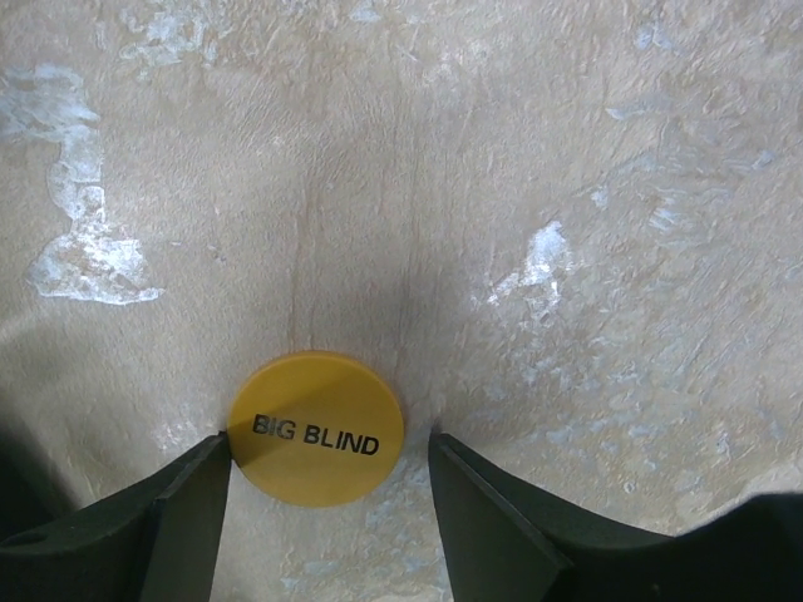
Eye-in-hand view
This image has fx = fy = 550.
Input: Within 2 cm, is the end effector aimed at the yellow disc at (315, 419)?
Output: Yes.
